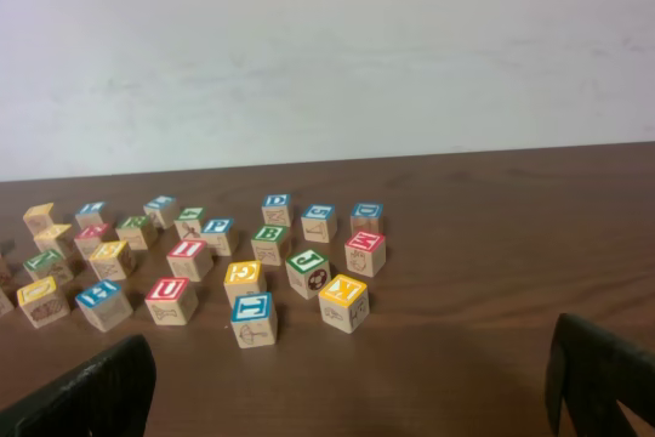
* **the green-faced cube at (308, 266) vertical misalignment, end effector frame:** 0.116 m down
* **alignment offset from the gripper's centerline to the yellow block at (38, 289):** 0.284 m left / 0.142 m down
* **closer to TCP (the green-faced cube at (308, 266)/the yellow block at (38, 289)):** The green-faced cube
